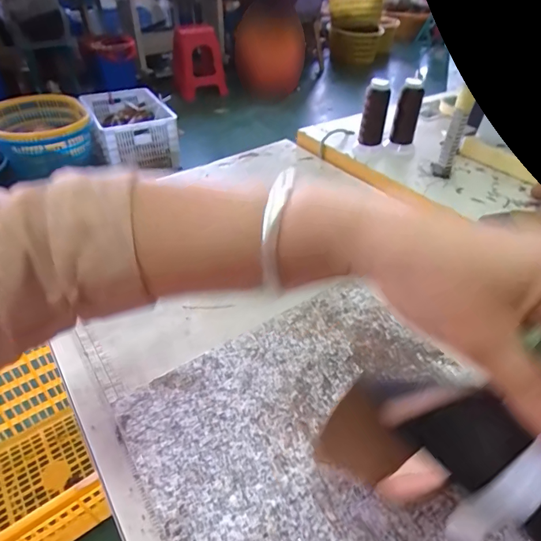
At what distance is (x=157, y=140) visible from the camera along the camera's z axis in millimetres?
2314

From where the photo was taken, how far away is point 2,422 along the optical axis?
1.055m

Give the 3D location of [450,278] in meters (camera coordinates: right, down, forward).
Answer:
(0.070, 0.003, 0.156)

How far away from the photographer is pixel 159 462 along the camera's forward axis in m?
0.330

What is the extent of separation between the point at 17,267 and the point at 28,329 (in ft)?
0.118

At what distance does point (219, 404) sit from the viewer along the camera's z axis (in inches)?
14.46

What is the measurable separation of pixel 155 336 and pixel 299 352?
16.6cm

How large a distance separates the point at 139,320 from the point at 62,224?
0.942 feet

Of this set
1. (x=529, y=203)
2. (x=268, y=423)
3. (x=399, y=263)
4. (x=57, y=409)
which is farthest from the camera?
(x=57, y=409)

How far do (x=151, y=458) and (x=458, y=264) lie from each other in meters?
0.292

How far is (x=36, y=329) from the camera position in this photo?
0.731 ft

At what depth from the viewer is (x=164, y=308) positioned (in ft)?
1.593

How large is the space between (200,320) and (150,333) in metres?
0.058

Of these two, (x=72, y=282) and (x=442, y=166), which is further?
(x=442, y=166)

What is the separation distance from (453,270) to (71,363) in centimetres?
39.8

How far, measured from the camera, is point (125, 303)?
9.19 inches

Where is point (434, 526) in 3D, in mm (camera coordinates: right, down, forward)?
(120, 186, 293)

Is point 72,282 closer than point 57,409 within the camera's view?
Yes

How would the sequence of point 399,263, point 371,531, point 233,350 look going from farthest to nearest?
point 233,350 → point 371,531 → point 399,263

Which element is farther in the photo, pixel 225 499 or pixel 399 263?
pixel 225 499

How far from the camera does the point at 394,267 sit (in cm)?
16.4

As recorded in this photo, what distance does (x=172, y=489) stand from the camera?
0.314 m

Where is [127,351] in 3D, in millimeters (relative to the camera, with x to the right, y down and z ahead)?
(-156, 89, 441)
